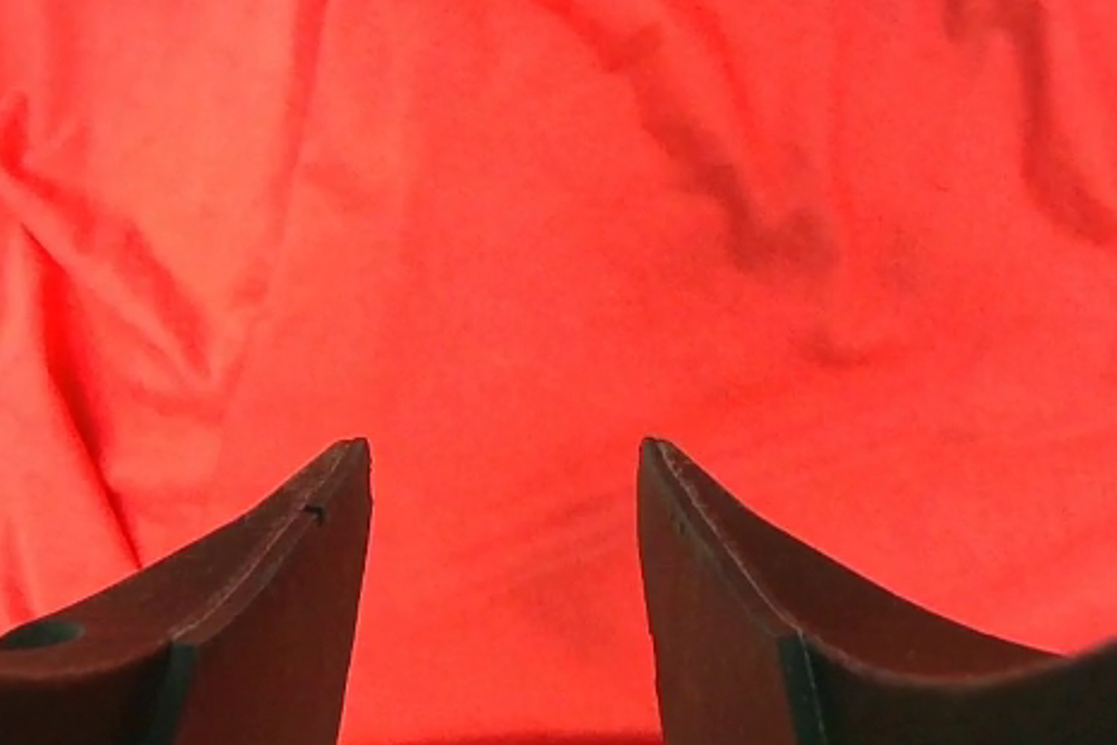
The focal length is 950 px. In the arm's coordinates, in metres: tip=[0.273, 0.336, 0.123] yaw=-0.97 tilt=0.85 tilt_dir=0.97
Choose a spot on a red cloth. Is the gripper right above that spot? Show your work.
Red cloth: at (496, 111)
Going straight down, the gripper lands at: (660, 376)
Offset right in the picture ≈ -0.044 m
Offset up in the picture ≈ 0.069 m
Picture right, in the arm's axes = (cos(yaw), sin(yaw)) = (cos(-0.97), sin(-0.97)) = (0.565, -0.825)
Picture up, in the arm's axes = (-sin(yaw), cos(yaw)) = (0.825, 0.565)
Move = offset right * picture right + offset up * picture up = -0.044 * (0.565, -0.825) + 0.069 * (0.825, 0.565) = (0.032, 0.075) m
Target = tip + move = (0.273, 0.336) + (0.032, 0.075) = (0.305, 0.411) m
Distance to move = sqrt(0.032^2 + 0.075^2) = 0.082 m
Lined up (within 0.02 m)? 0.082 >= 0.02, so no
